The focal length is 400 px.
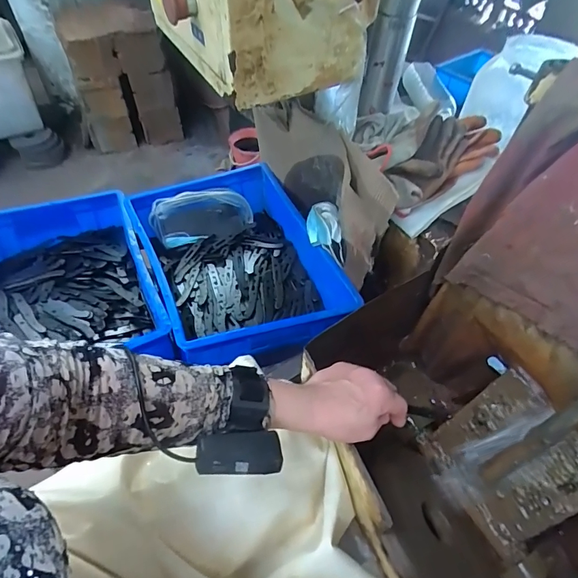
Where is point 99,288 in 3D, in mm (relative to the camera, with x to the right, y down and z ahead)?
(-354, -1, 750)

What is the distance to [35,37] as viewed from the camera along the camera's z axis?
70.34 inches

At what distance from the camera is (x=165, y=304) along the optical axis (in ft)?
2.06

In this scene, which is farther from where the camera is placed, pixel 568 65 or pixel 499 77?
pixel 499 77

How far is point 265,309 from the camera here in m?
0.74

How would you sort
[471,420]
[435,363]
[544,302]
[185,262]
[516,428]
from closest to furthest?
[544,302], [516,428], [471,420], [435,363], [185,262]

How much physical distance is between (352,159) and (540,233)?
0.26m

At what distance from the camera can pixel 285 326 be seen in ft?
2.00

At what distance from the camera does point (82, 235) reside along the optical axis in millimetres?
810

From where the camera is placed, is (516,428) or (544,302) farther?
(516,428)

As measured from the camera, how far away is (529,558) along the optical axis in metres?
0.47

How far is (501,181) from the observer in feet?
1.65

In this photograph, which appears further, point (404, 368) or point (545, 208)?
point (404, 368)

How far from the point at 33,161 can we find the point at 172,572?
1974 mm

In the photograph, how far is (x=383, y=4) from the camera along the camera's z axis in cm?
57.5

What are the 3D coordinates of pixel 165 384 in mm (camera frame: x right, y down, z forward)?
(-101, 79, 332)

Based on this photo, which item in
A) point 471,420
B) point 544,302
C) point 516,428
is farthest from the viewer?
point 471,420

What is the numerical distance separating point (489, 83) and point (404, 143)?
0.22m

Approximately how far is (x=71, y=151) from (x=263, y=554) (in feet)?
7.11

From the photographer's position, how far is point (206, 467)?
33.8 centimetres

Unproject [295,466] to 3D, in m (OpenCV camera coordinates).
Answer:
(0.007, 0.193, 0.438)

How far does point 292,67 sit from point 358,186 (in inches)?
6.82

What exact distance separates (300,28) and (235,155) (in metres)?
1.69
